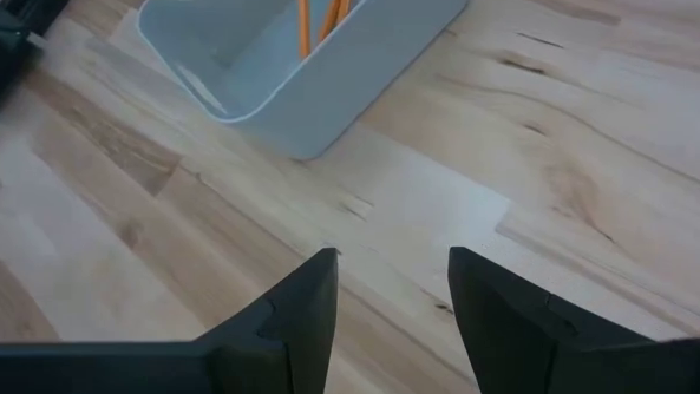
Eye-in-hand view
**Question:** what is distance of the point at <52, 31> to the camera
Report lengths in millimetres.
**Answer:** 435 millimetres

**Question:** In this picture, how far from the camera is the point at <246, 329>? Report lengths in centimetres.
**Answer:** 6.2 centimetres

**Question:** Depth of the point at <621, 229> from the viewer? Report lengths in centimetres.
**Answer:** 19.6 centimetres

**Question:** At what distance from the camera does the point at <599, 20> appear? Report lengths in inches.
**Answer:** 9.1 inches

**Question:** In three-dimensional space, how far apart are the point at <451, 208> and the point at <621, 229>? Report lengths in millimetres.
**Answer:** 88 millimetres

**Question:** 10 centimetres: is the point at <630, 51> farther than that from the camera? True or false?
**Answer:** true

